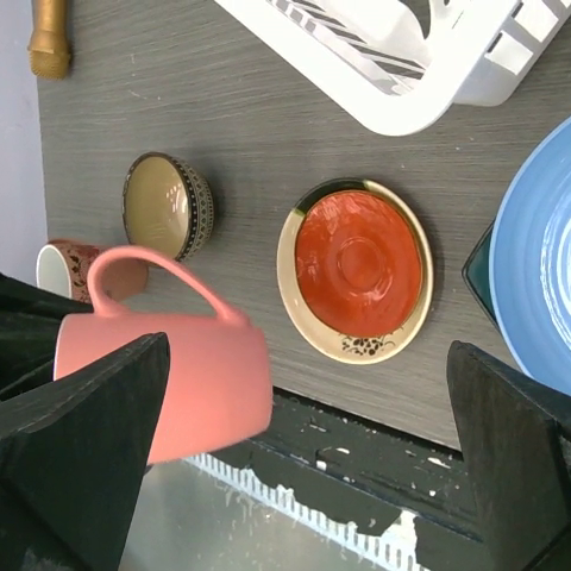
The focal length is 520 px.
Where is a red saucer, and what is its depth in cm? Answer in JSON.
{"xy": [355, 246], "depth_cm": 41.1}
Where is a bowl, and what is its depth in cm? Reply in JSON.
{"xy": [165, 190], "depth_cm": 48.7}
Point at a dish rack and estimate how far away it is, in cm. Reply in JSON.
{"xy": [394, 74], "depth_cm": 28.0}
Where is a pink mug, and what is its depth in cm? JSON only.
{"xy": [218, 397], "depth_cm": 25.8}
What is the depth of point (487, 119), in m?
0.350
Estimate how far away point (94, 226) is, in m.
0.687
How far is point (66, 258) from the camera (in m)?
0.539
